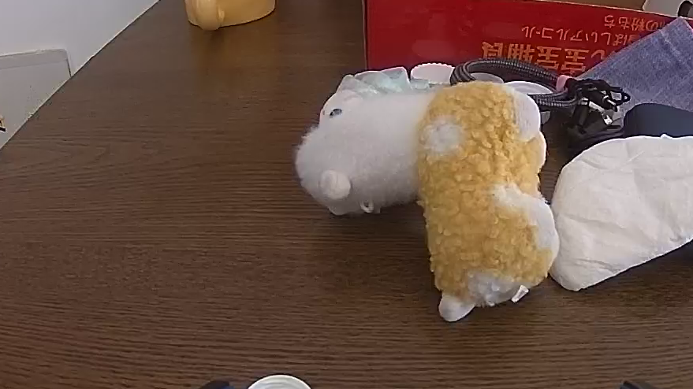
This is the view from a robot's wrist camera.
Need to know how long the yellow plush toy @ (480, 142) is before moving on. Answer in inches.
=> approx. 3.9 in
